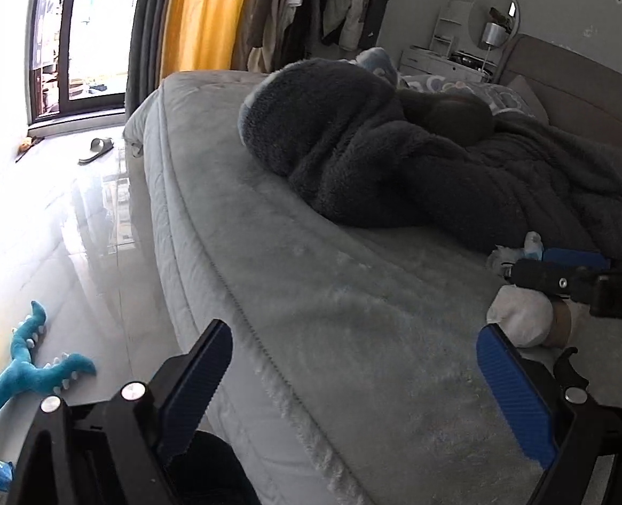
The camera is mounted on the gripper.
| the spot at (471,64) depth | 1819 mm. |
| the spot at (367,264) compared to the spot at (239,411), nearer | The spot at (239,411). |
| depth order the spot at (612,393) vs the spot at (586,5) - farther | The spot at (586,5). |
| the spot at (322,85) depth estimate | 347 mm. |
| camera depth of the spot at (434,494) | 145 mm. |
